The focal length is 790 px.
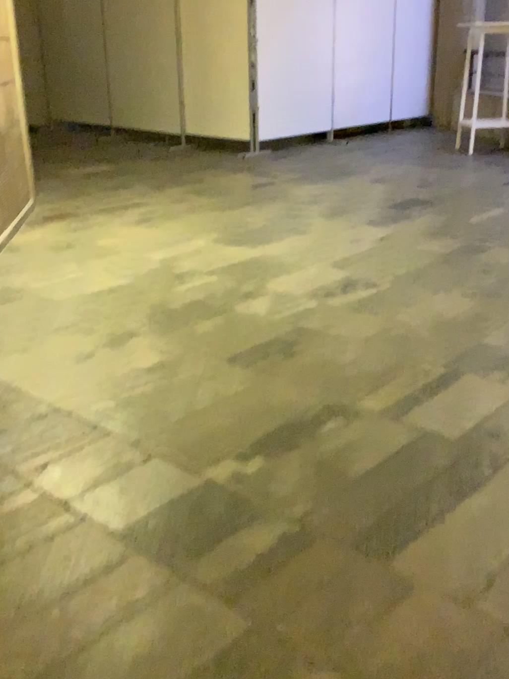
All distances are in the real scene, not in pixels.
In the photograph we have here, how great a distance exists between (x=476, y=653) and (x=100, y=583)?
76 centimetres

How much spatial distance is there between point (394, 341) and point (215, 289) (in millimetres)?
932

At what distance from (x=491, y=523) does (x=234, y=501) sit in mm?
612

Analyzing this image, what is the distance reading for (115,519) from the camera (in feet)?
6.15

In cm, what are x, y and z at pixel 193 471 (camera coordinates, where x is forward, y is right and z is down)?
(207, -16, 34)

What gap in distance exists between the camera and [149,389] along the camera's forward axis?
2.54m

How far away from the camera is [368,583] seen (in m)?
1.64

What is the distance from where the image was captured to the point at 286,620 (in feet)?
5.05

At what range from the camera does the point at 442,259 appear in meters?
3.92

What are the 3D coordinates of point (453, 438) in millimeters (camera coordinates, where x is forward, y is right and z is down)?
(2221, 566, 279)

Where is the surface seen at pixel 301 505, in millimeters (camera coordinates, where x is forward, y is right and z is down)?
(1914, 114, 401)

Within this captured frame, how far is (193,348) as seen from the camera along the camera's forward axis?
2.85 metres

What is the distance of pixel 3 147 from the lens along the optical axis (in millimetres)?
4419

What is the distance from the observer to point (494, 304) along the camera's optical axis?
10.8 ft

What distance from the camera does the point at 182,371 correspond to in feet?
8.75
